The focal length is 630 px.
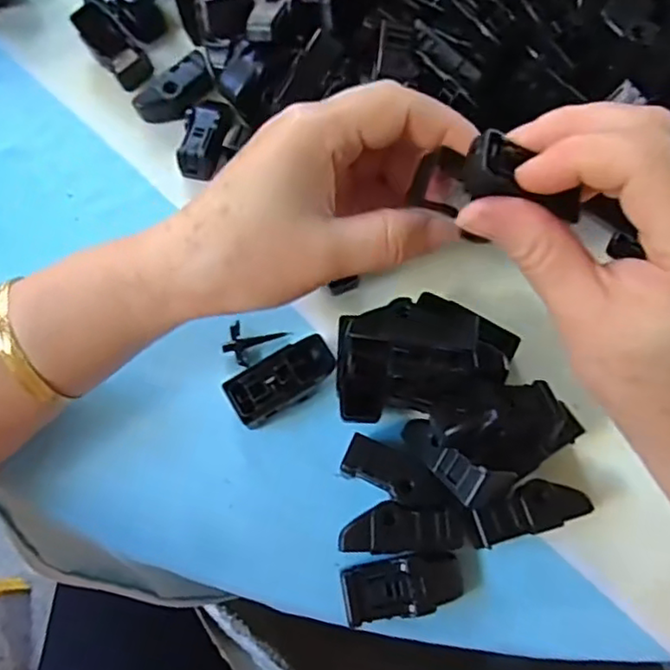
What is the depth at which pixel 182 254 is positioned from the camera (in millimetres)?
217

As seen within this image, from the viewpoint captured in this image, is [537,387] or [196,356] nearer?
[537,387]

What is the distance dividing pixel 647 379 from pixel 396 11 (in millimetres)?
228

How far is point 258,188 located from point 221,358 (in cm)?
10.7

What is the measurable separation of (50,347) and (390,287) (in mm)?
155

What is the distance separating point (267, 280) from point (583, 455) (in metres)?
0.166

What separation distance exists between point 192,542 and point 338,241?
0.483ft

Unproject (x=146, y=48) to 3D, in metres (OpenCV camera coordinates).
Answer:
(-0.107, -0.162, 0.359)

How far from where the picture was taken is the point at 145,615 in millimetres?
537

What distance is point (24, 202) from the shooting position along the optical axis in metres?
0.338

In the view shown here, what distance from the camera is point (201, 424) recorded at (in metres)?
0.288

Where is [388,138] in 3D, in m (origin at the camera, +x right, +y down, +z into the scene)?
(0.019, -0.069, 0.222)

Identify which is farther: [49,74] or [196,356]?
[49,74]

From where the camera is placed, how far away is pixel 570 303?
20.2 centimetres

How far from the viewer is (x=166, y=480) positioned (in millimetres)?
281

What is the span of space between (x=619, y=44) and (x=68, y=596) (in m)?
0.552

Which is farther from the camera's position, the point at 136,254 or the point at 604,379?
the point at 136,254

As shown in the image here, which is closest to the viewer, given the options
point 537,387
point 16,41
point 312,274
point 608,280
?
point 608,280

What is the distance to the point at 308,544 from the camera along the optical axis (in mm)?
272

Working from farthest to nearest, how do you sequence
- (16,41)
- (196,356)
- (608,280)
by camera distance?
(16,41), (196,356), (608,280)

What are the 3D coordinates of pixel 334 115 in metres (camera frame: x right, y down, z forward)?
(0.000, -0.074, 0.213)

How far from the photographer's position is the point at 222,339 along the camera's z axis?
29.7cm

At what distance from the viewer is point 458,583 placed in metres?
0.260
